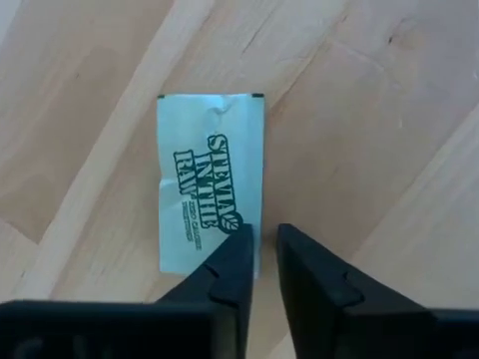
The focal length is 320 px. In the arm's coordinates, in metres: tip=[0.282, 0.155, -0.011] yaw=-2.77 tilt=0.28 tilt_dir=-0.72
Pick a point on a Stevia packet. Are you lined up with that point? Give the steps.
Stevia packet: pixel (207, 179)
Spot straight below the gripper: (255, 239)
Offset right in the image ≈ -0.015 m
Offset up in the image ≈ 0.021 m
Image right, in the arm's axes = (cos(yaw), sin(yaw)) = (cos(-2.77), sin(-2.77)) = (-0.932, -0.363)
Image up, in the arm's axes = (-sin(yaw), cos(yaw)) = (0.363, -0.932)
Move = offset right × image right + offset up × image up = -0.015 × (-0.932, -0.363) + 0.021 × (0.363, -0.932) = (0.022, -0.014) m
New position = tip + move = (0.282, 0.155) + (0.022, -0.014) = (0.304, 0.141) m
Distance to move = √(0.022² + (-0.014)²) = 0.026 m
Lined up (within 0.02 m)? 0.026 ≥ 0.02, so no
